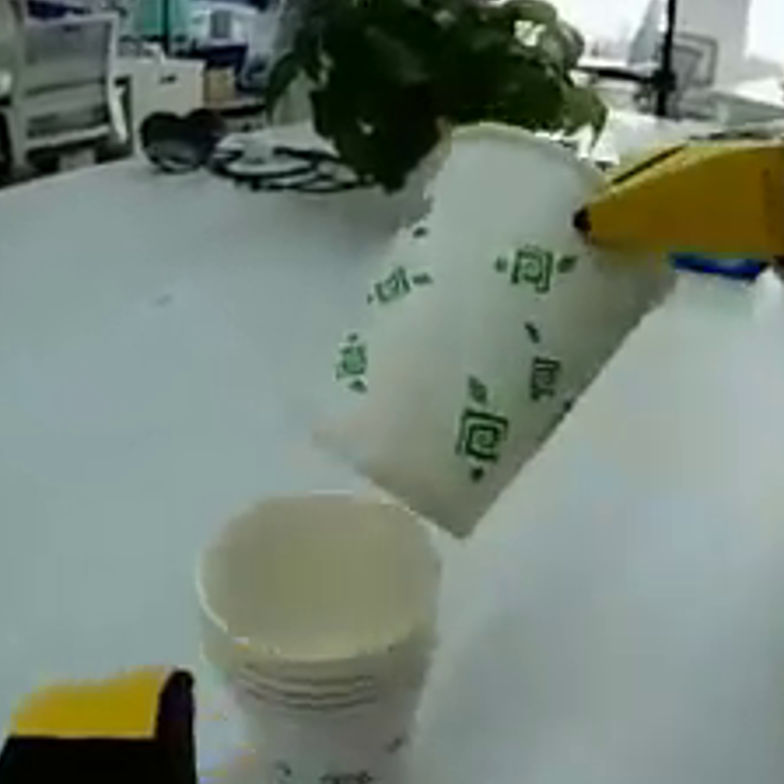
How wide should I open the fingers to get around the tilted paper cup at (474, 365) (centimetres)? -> 5.7 cm.
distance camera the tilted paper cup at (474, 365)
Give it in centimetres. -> 15.9 cm.
